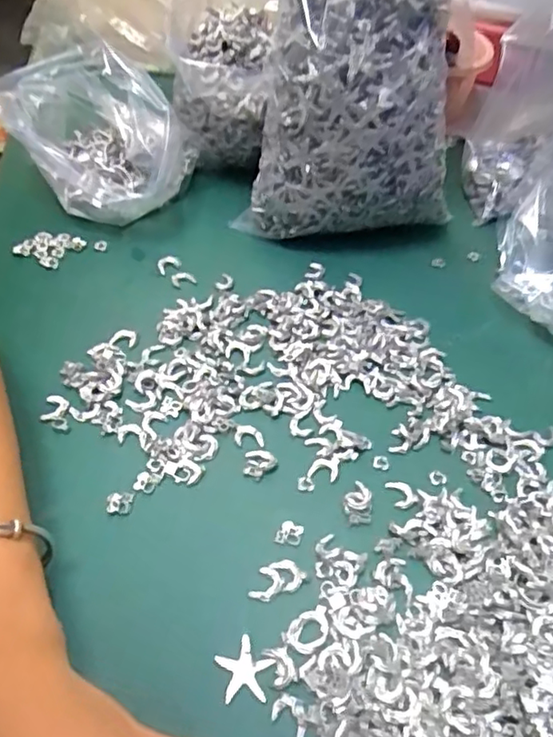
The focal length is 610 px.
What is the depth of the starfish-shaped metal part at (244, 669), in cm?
29.3
